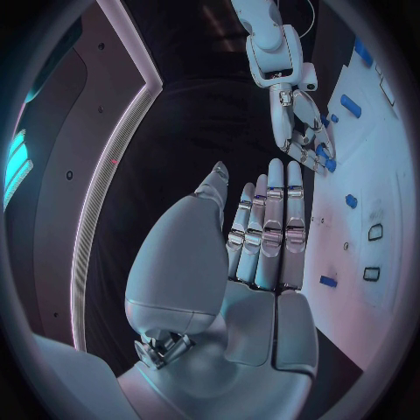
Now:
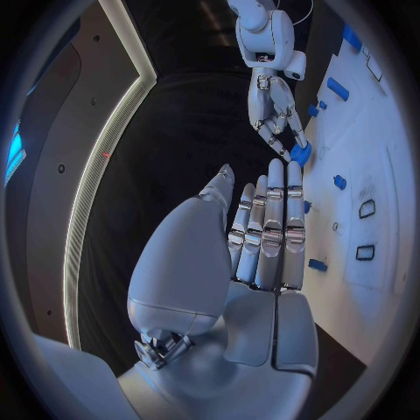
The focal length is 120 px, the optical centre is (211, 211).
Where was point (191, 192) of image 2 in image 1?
hidden
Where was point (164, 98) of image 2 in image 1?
[171, 105]
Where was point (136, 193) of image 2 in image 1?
[144, 201]
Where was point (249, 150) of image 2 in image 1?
[258, 158]
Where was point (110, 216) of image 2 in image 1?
[119, 223]
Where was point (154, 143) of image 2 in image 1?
[162, 150]
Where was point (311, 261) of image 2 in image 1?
[322, 277]
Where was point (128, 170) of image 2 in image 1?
[136, 177]
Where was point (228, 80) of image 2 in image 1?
[235, 85]
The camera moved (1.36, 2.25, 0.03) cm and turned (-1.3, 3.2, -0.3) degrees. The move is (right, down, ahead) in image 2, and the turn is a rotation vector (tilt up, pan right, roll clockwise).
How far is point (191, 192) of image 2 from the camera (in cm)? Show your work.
In image 1: hidden, so can't triangulate
Estimated depth ≈ 65.9 cm
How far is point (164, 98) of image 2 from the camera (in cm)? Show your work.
In image 1: (171, 105)
Lens distortion: too large to triangulate
Estimated depth ≈ 83.7 cm
